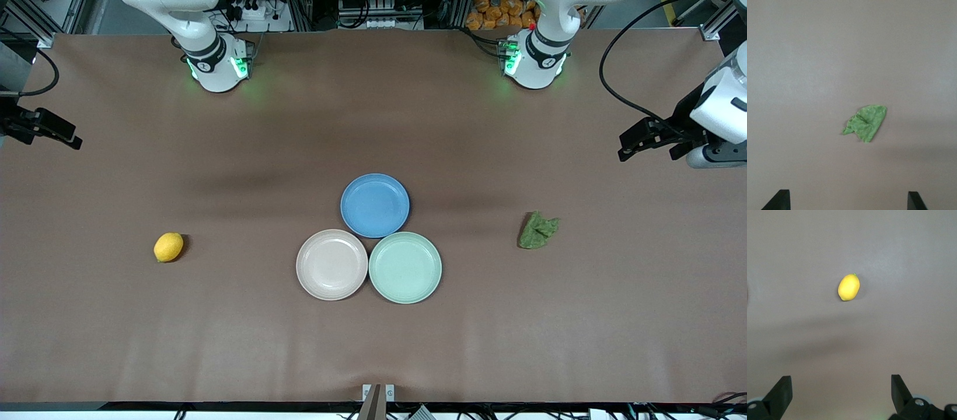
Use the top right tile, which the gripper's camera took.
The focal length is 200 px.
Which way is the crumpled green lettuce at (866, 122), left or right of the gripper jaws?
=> Easy: right.
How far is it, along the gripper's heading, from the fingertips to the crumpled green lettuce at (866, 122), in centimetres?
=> The crumpled green lettuce at (866, 122) is 41 cm ahead.
